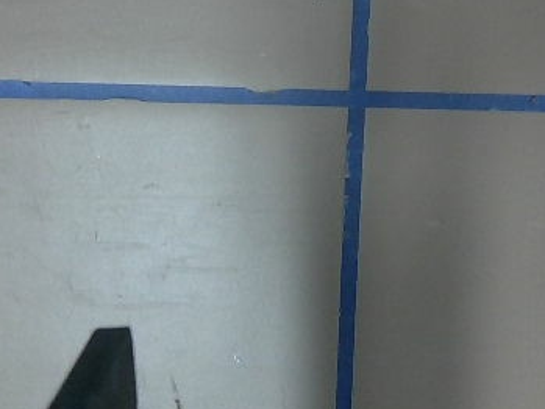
- est. distance the surface at (x=372, y=136) to the surface at (x=56, y=149): 181 mm
- Euclidean the surface at (x=174, y=266)–the surface at (x=197, y=395): 83 mm
- depth reading for the surface at (x=509, y=253): 429 mm
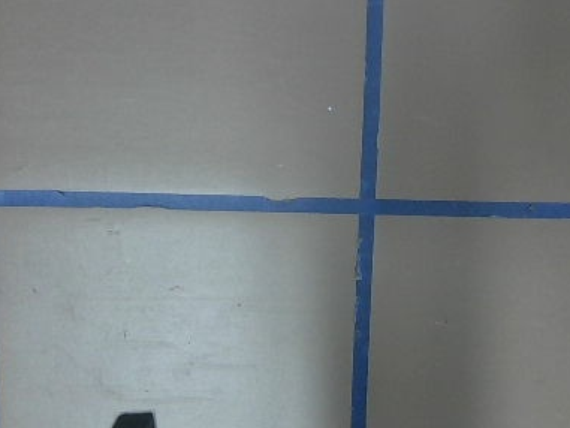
- est. distance the surface at (x=530, y=395) to the surface at (x=198, y=11): 313 mm
- Euclidean the surface at (x=157, y=267)–the surface at (x=500, y=256): 212 mm
- depth reading for the surface at (x=295, y=379): 440 mm
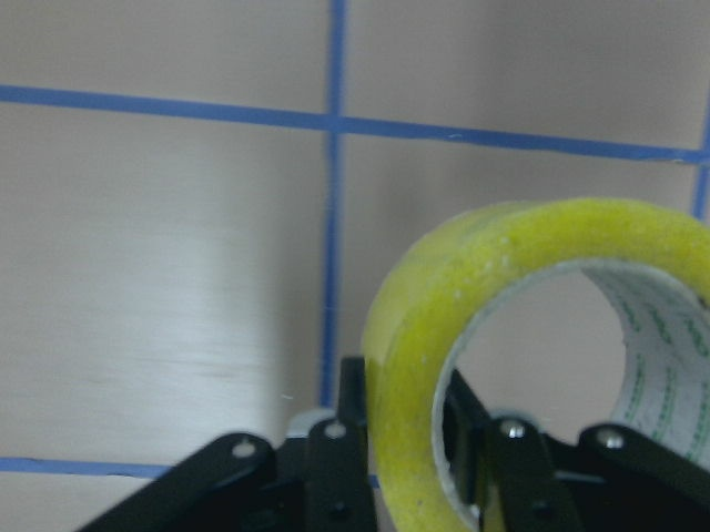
- est. distance the surface at (x=509, y=492) to the surface at (x=202, y=263): 252 mm
- Euclidean the surface at (x=222, y=50)–the surface at (x=608, y=58): 222 mm
- depth reading for the surface at (x=202, y=263): 305 mm
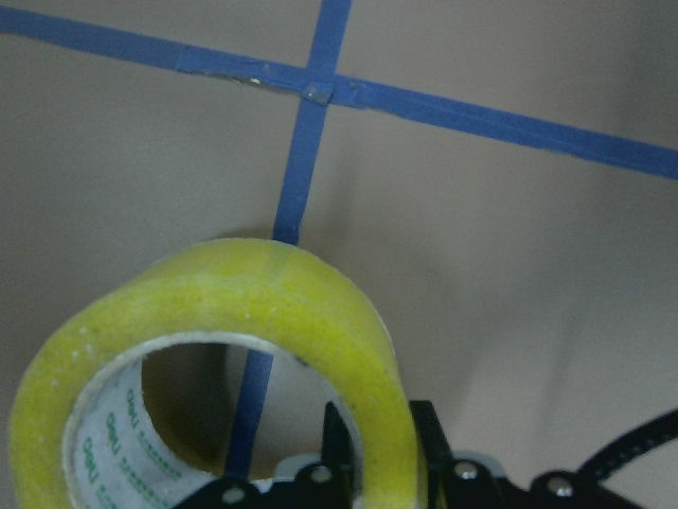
- est. distance the surface at (x=118, y=438) to the surface at (x=611, y=308): 178 mm
- Euclidean the surface at (x=221, y=211)–the surface at (x=600, y=278): 141 mm
- depth reading for the surface at (x=118, y=438): 156 mm
